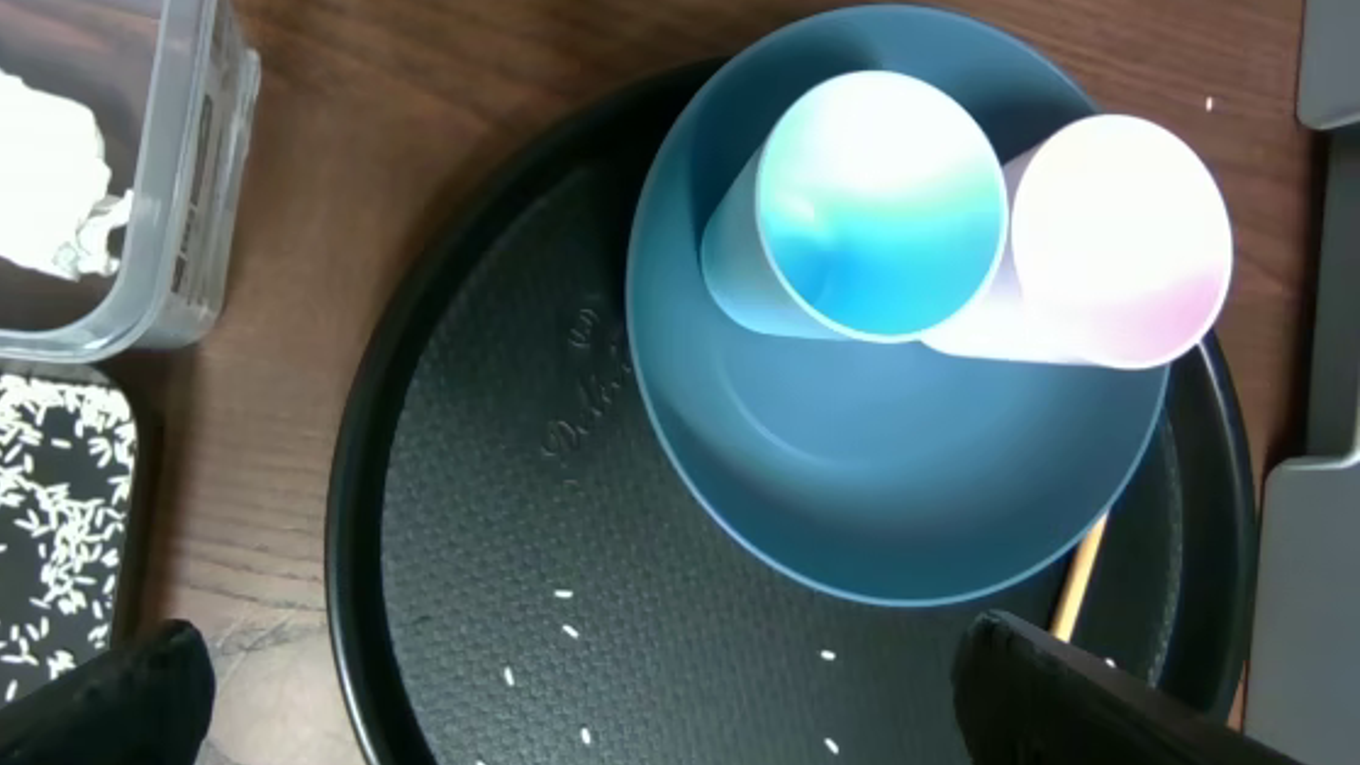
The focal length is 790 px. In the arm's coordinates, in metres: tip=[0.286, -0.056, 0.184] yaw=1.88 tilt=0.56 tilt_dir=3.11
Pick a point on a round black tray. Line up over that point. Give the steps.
Round black tray: pixel (513, 500)
Where the gripper would land: (475, 508)
Gap right in the image: about 0.013 m
Gap up in the image: about 0.003 m
Image right, in the arm's axes = (cos(yaw), sin(yaw)) = (cos(1.88), sin(1.88)) = (-0.304, 0.953)
Image up, in the arm's axes = (-sin(yaw), cos(yaw)) = (-0.953, -0.304)
Move = gap right * image right + gap up * image up = 0.013 * (-0.304, 0.953) + 0.003 * (-0.953, -0.304) = (-0.007, 0.011) m
New position = tip + move = (0.286, -0.056) + (-0.007, 0.011) = (0.279, -0.045) m
Length of the move = sqrt((-0.007)^2 + 0.011^2) = 0.013 m
Lined up to begin with (within 0.02 m)? 0.013 < 0.02, so yes
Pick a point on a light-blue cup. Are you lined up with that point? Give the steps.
Light-blue cup: pixel (859, 220)
Where the gripper would land: (475, 508)
Gap right in the image: about 0.124 m
Gap up in the image: about 0.100 m
Image right, in the arm's axes = (cos(yaw), sin(yaw)) = (cos(1.88), sin(1.88)) = (-0.304, 0.953)
Image up, in the arm's axes = (-sin(yaw), cos(yaw)) = (-0.953, -0.304)
Move = gap right * image right + gap up * image up = 0.124 * (-0.304, 0.953) + 0.100 * (-0.953, -0.304) = (-0.133, 0.088) m
New position = tip + move = (0.286, -0.056) + (-0.133, 0.088) = (0.153, 0.032) m
Length of the move = sqrt((-0.133)^2 + 0.088^2) = 0.159 m
Lined up (within 0.02 m)? 0.159 >= 0.02, so no
